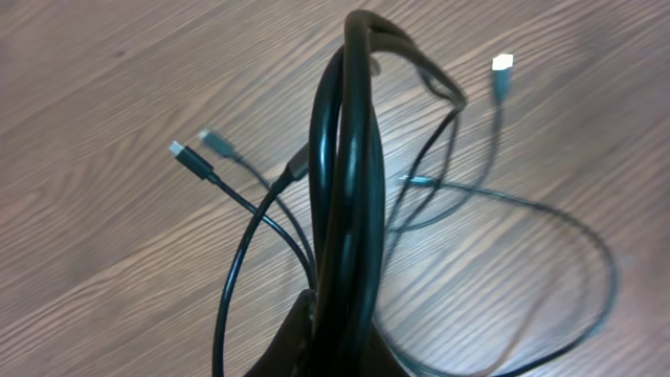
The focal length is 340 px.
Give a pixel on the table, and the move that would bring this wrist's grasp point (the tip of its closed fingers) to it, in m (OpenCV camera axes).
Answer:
(105, 94), offset (-0.272, -0.145, 0.303)

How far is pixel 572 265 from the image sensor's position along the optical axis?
1.055ft

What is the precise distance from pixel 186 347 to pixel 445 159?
322 millimetres

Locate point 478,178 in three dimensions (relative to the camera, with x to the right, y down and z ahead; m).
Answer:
(0.145, -0.010, 0.344)

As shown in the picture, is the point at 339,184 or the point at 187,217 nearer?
the point at 339,184

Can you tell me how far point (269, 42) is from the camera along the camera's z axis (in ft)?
1.290

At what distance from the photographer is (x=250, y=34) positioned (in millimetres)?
398

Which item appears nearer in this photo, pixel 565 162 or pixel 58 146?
pixel 565 162

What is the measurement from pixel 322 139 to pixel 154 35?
437mm

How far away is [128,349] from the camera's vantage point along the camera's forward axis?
340mm

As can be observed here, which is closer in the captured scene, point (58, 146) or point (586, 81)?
point (586, 81)

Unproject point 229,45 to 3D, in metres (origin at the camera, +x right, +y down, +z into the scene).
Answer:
(-0.125, -0.168, 0.397)

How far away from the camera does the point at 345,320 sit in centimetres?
6.8

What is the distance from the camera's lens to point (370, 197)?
0.066 meters

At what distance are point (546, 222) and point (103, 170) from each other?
0.474m

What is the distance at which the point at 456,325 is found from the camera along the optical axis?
320 millimetres

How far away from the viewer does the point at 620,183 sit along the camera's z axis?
1.089 feet
